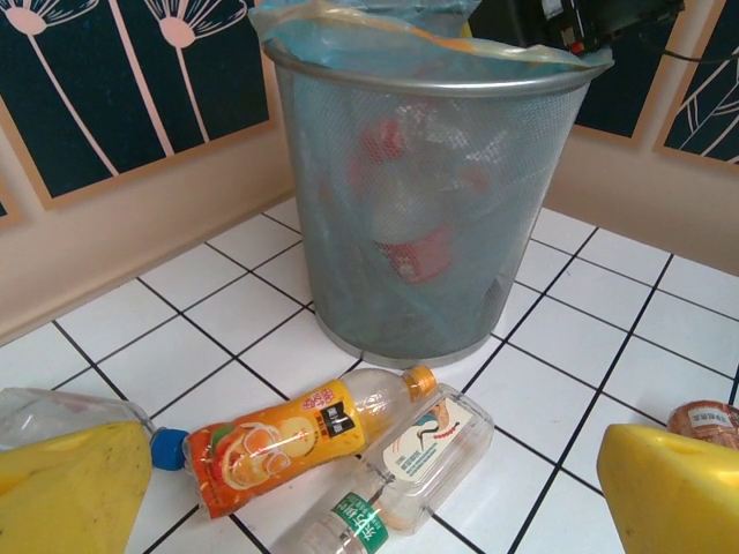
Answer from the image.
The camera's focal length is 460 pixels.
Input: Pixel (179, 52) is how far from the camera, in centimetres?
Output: 53.3
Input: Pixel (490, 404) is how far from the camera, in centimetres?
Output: 42.4
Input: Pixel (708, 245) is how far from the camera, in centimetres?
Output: 63.4
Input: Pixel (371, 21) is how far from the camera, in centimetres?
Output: 25.2
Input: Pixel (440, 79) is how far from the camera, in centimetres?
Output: 26.4
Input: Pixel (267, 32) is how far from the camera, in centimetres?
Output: 29.4
